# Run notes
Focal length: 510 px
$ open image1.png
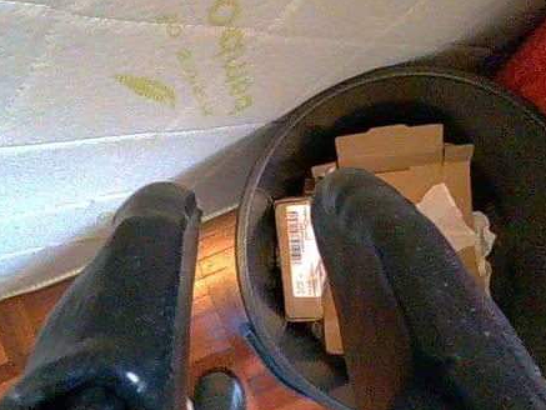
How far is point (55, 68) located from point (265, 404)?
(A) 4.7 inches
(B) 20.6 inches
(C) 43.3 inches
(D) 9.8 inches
B

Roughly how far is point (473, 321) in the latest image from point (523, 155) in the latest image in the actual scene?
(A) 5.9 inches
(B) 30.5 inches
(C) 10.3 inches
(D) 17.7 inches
D

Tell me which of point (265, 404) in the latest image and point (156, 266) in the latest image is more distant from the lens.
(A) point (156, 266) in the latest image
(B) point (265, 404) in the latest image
B

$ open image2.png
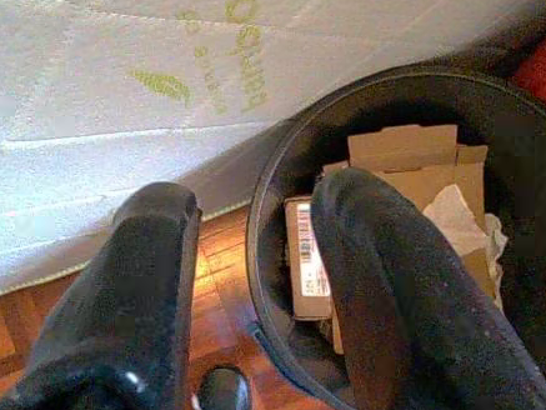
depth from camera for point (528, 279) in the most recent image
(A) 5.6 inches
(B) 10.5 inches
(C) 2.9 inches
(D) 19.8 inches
D

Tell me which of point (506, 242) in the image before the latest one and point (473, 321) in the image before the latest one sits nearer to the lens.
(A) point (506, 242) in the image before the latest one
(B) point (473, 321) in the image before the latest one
B

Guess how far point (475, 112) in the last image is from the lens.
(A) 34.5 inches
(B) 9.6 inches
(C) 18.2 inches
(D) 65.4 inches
C

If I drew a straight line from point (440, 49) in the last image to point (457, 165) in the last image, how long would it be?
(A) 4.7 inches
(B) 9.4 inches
A

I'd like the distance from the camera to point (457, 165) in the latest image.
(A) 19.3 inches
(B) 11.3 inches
A

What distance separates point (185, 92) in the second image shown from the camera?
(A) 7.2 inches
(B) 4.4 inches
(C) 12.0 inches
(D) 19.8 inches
C

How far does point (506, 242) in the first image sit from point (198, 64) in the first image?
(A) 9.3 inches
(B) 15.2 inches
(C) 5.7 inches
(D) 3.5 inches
B

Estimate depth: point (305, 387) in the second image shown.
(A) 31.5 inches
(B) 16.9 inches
B

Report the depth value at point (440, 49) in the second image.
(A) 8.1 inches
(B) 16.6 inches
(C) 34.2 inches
B

